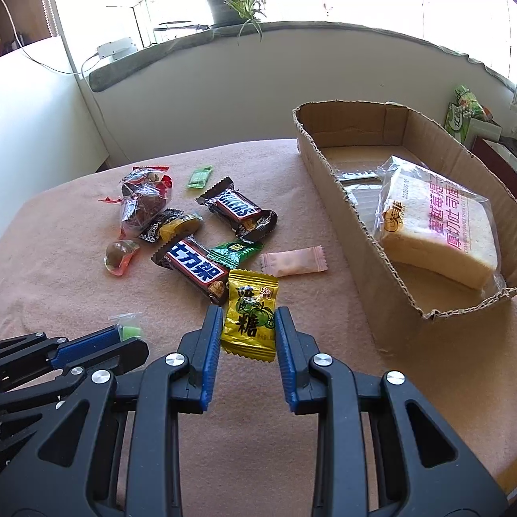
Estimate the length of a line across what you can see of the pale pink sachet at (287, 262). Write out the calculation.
Real size ≈ 4.8 cm
Edge pixels: (261, 266), (324, 258)
Apparent size = √((324 − 261)² + (266 − 258)²) = 64 px
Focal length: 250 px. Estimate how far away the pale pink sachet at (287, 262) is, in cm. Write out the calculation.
Distance from the camera = focal length × real size ÷ apparent size = 250 × 4.8 ÷ 64 = 18.8 cm
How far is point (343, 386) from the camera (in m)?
0.064
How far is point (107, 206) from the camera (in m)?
0.287
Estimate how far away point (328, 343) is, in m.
0.140
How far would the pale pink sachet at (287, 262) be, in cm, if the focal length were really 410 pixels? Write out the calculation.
Distance from the camera = focal length × real size ÷ apparent size = 410 × 4.8 ÷ 64 = 30.8 cm
